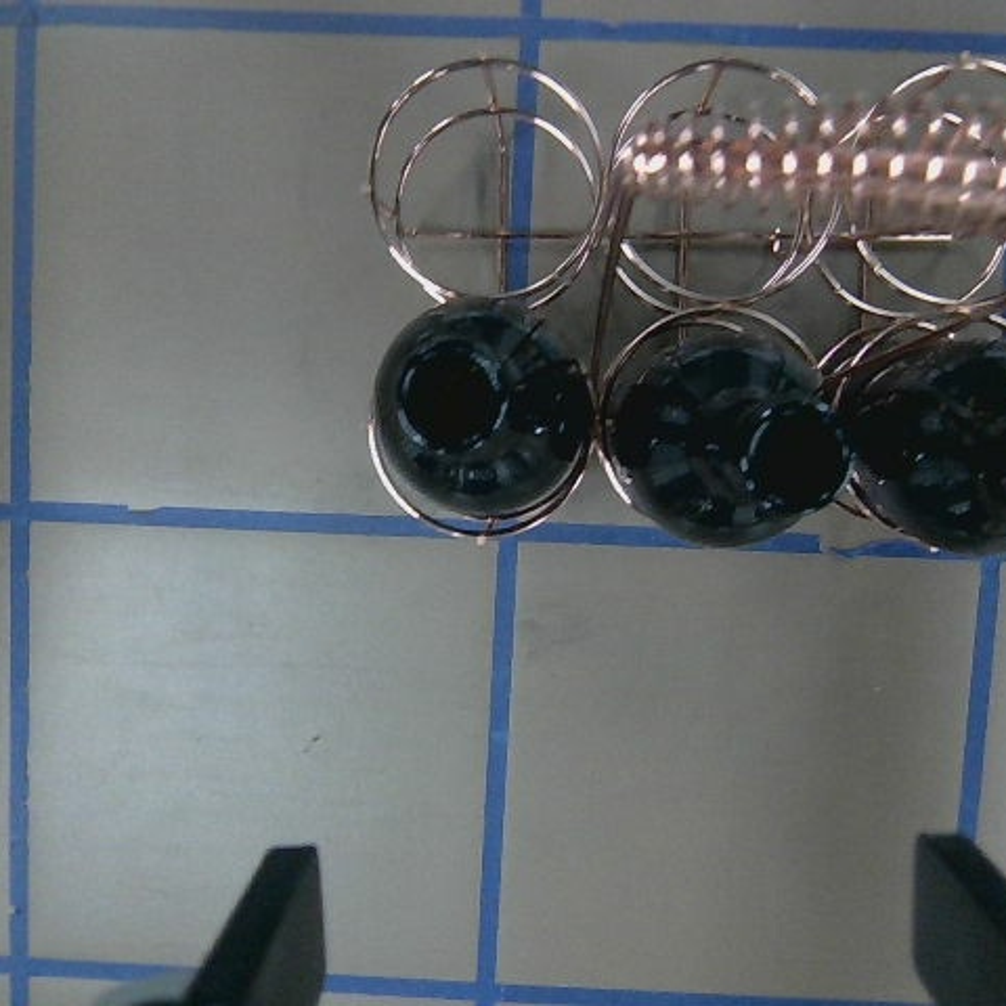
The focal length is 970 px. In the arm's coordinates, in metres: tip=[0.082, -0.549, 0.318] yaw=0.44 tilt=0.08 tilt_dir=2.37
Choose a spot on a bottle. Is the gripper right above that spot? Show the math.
Bottle: at (983, 451)
Going straight down, the gripper lands at: (584, 607)
Error right in the picture ≈ 0.121 m
Error up in the picture ≈ 0.069 m
Picture right, in the arm's axes = (cos(yaw), sin(yaw)) = (cos(0.44), sin(0.44)) = (0.905, 0.426)
Picture up, in the arm's axes = (-sin(yaw), cos(yaw)) = (-0.426, 0.905)
Move = error right * picture right + error up * picture up = 0.121 * (0.905, 0.426) + 0.069 * (-0.426, 0.905) = (0.080, 0.114) m
New position = tip + move = (0.082, -0.549) + (0.080, 0.114) = (0.162, -0.435) m
Distance to move = sqrt(0.080^2 + 0.114^2) = 0.139 m
Lined up (within 0.02 m)? 0.139 >= 0.02, so no
